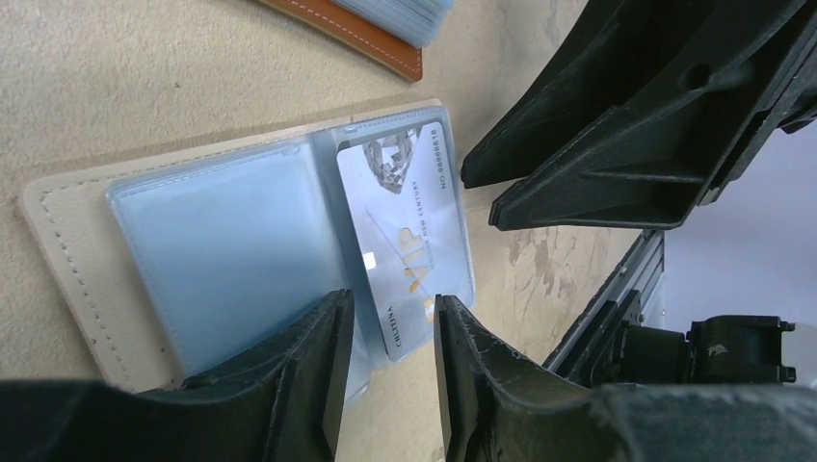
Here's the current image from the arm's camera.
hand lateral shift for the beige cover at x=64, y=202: 2.9 inches left.
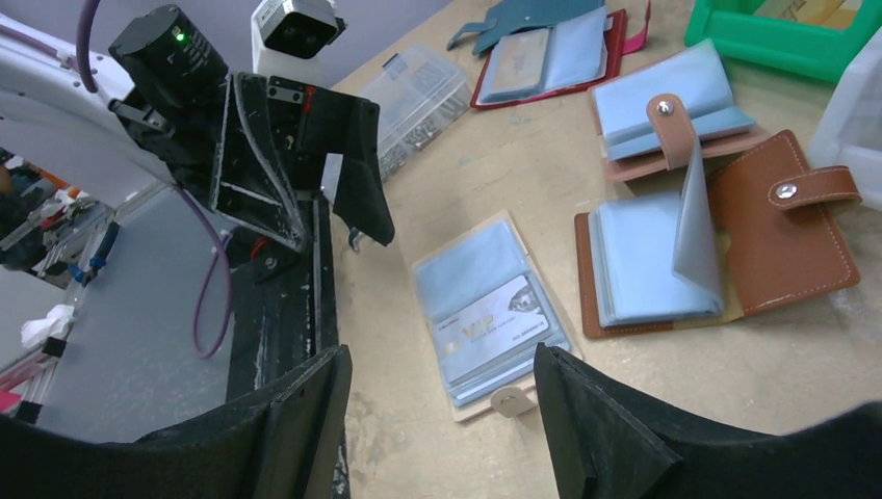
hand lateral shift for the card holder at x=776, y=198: 7.4 inches right.
